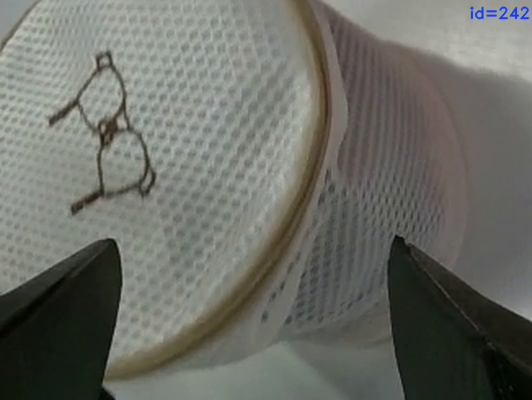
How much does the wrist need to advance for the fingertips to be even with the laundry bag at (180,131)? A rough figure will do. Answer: 0.06 meters
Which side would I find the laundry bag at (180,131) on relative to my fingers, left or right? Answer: Left
